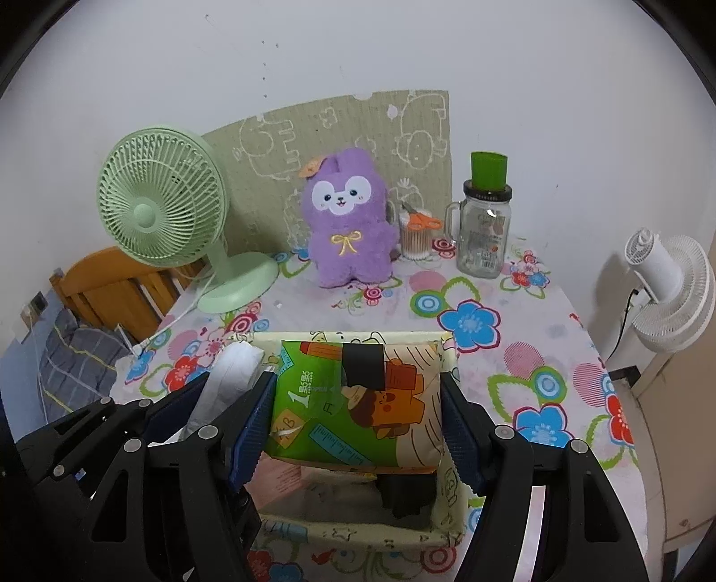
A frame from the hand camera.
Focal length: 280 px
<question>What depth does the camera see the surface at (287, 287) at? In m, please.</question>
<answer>0.459</answer>
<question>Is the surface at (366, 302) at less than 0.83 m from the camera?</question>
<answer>Yep</answer>
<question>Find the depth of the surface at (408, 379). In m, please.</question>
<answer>0.104</answer>
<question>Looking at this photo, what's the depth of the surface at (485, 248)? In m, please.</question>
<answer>0.359</answer>
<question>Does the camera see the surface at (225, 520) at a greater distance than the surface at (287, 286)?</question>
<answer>Nope</answer>
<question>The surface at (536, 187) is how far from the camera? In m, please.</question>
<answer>0.411</answer>
